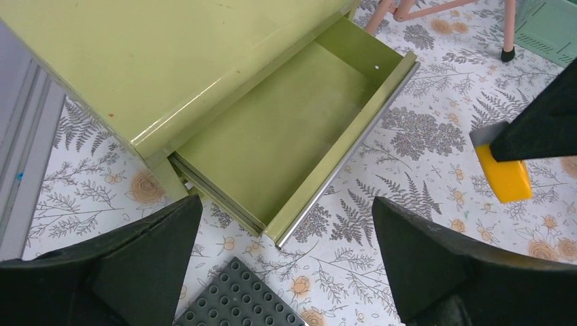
Question: With x growing to the right, is centre_x minus the small yellow block @ <505, 173>'s x greater than zero? Answer in JSON.
Answer: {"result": "no"}

Question: After flipping this image so left swaps with right, is the small yellow block @ <505, 173> on the right or left? Answer in JSON.
Answer: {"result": "left"}

